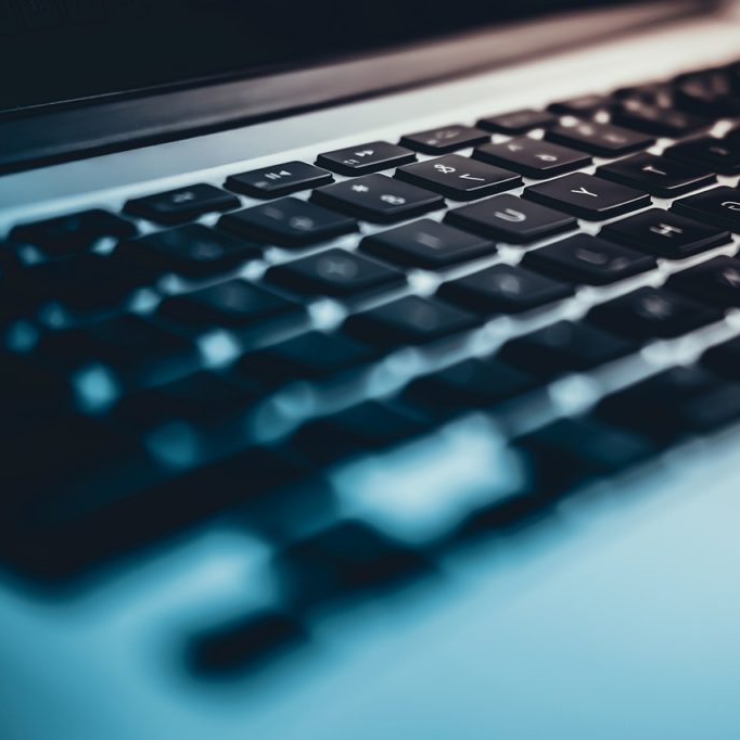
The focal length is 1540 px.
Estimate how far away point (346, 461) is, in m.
0.166
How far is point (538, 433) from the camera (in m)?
0.171
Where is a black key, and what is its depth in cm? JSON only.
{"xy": [189, 251], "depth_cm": 20.2}
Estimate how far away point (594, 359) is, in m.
0.181
